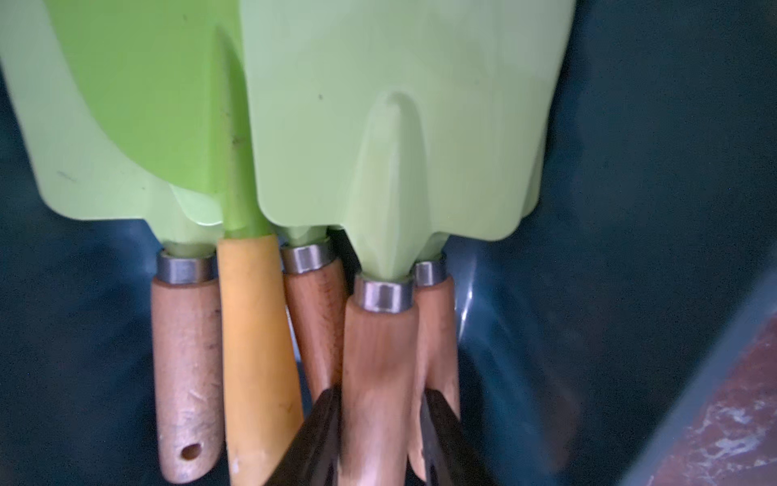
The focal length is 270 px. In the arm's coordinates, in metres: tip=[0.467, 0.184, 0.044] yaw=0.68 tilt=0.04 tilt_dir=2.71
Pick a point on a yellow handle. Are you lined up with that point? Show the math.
Yellow handle: pixel (263, 399)
Where the gripper would land: (381, 400)
Error right in the picture ≈ -0.036 m
Error up in the picture ≈ 0.013 m
Picture right, in the arm's axes = (cos(yaw), sin(yaw)) = (cos(0.68), sin(0.68)) = (0.778, 0.629)
Picture up, in the arm's axes = (-sin(yaw), cos(yaw)) = (-0.629, 0.778)
Move = error right × picture right + error up × picture up = -0.036 × (0.778, 0.629) + 0.013 × (-0.629, 0.778) = (-0.036, -0.013) m
New position = tip + move = (0.467, 0.184) + (-0.036, -0.013) = (0.431, 0.171) m
Length of the move = √((-0.036)² + (-0.013)²) = 0.038 m
Lined up (within 0.02 m)? 0.038 ≥ 0.02, so no
